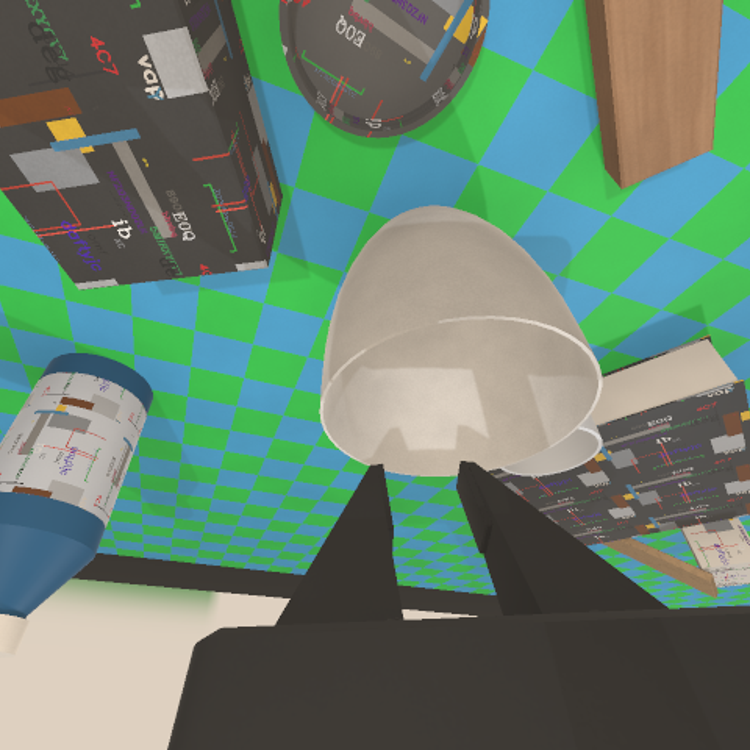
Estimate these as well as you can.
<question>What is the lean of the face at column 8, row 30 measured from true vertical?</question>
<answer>90°</answer>
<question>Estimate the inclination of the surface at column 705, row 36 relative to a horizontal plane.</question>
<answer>0°</answer>
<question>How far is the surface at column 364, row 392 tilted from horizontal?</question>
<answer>83°</answer>
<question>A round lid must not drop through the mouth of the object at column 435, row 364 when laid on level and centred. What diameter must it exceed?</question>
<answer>88 millimeters</answer>
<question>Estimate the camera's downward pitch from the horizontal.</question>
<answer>40°</answer>
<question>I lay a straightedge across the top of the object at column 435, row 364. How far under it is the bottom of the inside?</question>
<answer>78 millimeters</answer>
